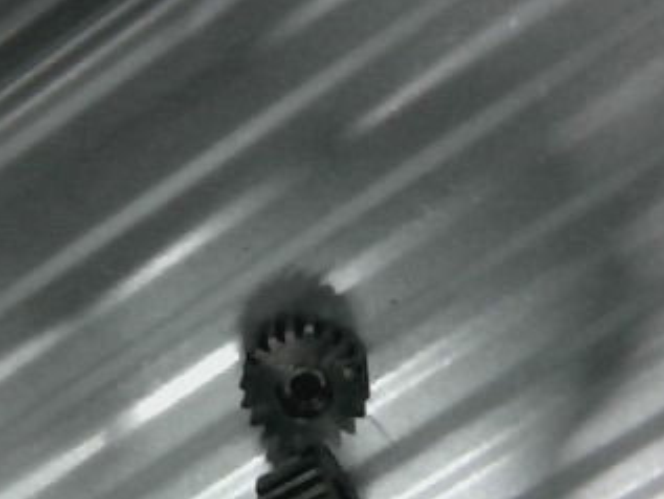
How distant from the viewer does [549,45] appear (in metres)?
0.160

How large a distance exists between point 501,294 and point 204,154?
0.182 feet

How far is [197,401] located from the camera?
169 millimetres

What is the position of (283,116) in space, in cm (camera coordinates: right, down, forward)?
(-0.8, -2.2, 16.2)

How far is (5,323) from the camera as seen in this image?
0.167 m

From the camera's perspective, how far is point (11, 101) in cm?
16.2

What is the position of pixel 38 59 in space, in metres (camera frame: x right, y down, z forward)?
(-0.049, -0.031, 0.161)

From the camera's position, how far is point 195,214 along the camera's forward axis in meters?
0.165

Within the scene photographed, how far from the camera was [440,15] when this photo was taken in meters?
0.160

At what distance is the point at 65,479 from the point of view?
171mm

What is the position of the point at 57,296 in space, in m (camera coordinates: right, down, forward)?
(-0.048, 0.008, 0.167)

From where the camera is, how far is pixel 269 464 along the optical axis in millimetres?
170

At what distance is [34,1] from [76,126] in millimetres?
21

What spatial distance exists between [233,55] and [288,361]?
0.051m

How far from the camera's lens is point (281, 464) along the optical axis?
0.164 metres

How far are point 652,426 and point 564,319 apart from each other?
0.024 metres

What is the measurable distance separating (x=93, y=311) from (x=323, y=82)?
55mm

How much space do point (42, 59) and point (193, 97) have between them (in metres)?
0.026
